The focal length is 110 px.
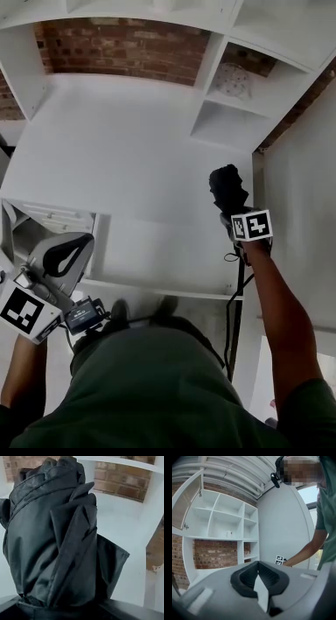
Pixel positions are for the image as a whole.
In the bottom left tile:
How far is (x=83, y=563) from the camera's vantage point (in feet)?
0.281

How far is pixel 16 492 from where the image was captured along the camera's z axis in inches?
3.53

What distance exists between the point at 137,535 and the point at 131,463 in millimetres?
276

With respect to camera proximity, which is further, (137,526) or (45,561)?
(137,526)

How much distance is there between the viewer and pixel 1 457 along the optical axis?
64.5 cm

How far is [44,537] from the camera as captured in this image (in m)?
0.081

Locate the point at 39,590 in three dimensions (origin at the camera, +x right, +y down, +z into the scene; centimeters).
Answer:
(-3.0, 3.8, 7.4)

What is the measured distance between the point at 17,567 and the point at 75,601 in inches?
2.19

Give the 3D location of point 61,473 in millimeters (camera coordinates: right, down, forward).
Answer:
(-16, -58, 93)

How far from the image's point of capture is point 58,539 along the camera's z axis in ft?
0.261

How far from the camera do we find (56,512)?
0.264 ft

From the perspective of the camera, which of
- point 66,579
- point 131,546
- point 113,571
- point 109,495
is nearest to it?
point 66,579

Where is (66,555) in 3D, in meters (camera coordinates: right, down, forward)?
(-0.010, 0.012, 0.078)

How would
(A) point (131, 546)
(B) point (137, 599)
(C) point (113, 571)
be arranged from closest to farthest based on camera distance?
(C) point (113, 571)
(B) point (137, 599)
(A) point (131, 546)

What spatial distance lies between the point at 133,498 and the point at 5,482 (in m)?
0.956

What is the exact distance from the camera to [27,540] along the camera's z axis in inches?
3.18

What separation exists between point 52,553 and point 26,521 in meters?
0.033

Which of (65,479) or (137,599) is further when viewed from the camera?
(137,599)

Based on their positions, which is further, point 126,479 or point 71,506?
point 126,479

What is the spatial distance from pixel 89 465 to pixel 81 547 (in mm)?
571

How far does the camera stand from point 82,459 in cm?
35.7

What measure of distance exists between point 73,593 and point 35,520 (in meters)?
0.063

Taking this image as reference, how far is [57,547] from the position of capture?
0.080 metres
